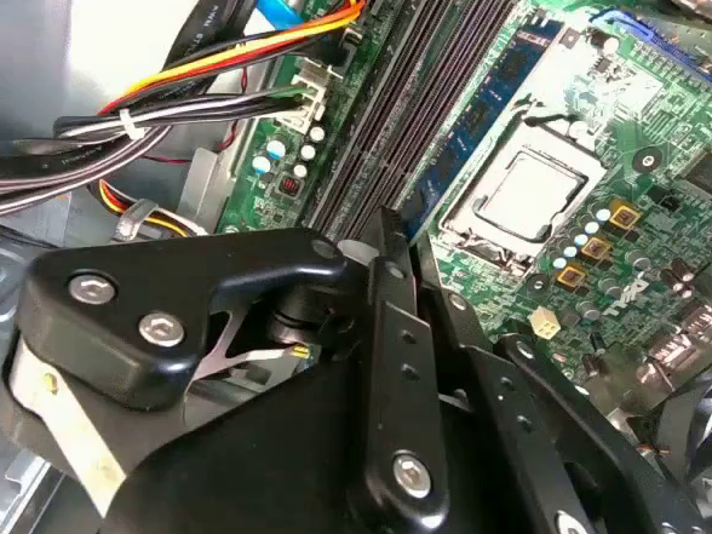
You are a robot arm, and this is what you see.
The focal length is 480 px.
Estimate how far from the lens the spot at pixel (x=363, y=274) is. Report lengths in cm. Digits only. 12.6
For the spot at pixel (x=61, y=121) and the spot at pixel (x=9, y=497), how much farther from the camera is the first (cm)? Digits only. 3.2
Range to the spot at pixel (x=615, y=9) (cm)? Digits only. 16.2
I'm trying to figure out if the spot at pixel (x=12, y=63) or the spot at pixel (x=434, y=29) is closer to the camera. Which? spot at pixel (x=434, y=29)
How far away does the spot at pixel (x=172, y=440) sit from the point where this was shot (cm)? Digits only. 6.5
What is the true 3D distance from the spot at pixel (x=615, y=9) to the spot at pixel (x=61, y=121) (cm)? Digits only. 18.6
